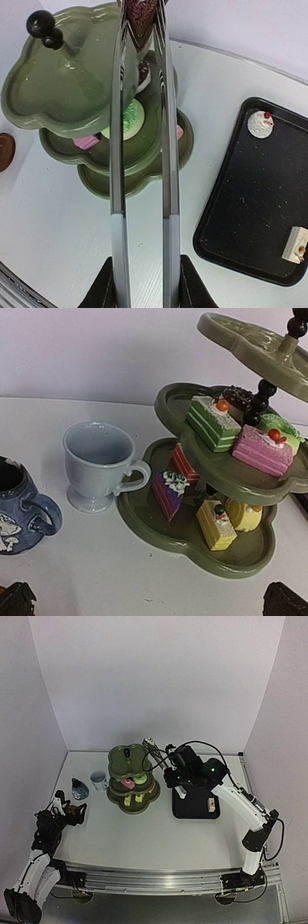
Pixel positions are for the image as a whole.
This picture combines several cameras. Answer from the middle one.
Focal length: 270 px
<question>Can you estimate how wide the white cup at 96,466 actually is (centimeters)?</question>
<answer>~9.1 cm</answer>
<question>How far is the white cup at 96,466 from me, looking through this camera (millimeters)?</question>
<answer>~289 mm</answer>
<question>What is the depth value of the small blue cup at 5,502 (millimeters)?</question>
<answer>~241 mm</answer>
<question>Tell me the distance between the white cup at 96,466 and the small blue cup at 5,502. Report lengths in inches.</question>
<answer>~4.0 in</answer>
